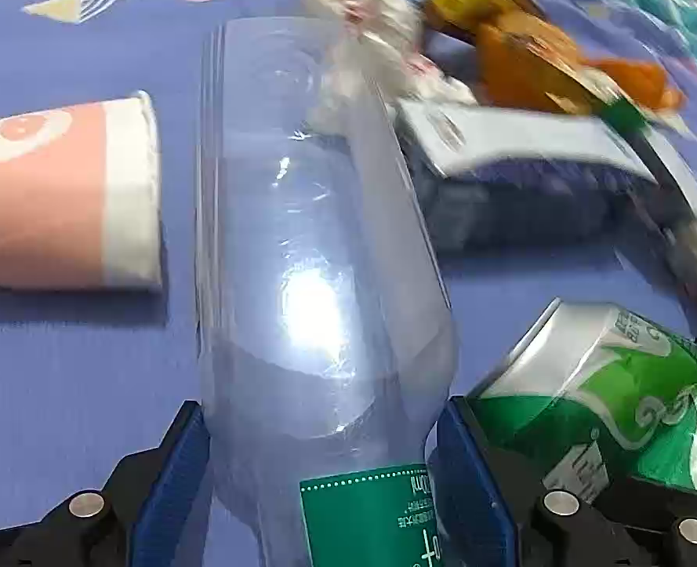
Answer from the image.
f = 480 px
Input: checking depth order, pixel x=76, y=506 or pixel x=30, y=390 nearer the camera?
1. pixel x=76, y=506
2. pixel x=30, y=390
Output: 1
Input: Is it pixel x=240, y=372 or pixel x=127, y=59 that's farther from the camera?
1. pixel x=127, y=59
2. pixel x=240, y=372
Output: 1
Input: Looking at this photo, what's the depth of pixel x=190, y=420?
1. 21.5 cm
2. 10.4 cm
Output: 2
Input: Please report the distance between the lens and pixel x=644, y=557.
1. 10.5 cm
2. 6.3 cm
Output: 2
